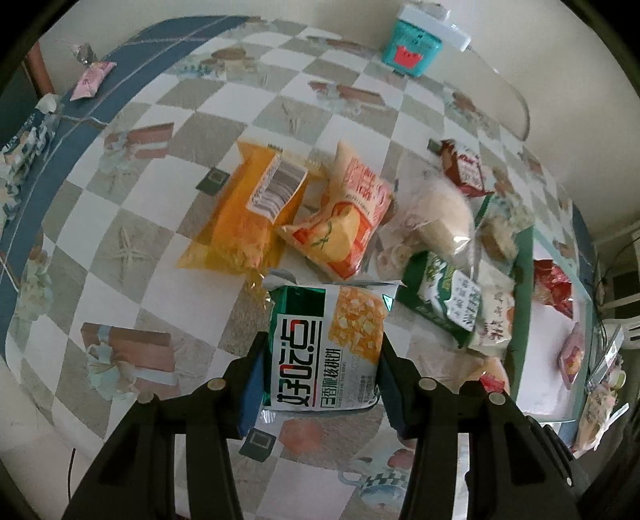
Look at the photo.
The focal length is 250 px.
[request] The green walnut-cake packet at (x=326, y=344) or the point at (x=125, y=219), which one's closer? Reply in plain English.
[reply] The green walnut-cake packet at (x=326, y=344) is closer.
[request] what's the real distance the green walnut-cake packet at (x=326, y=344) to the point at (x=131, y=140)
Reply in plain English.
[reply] 0.266 metres or so.
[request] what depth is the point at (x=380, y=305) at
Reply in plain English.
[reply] It's about 0.104 metres away.
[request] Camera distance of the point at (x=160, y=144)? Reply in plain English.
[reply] Maybe 0.173 metres.
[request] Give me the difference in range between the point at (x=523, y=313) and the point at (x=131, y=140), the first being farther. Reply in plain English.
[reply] It's 0.026 metres farther away.
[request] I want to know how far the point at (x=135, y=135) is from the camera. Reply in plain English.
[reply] I'd estimate 0.169 metres.
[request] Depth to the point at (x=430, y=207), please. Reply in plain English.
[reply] That's 0.169 metres.
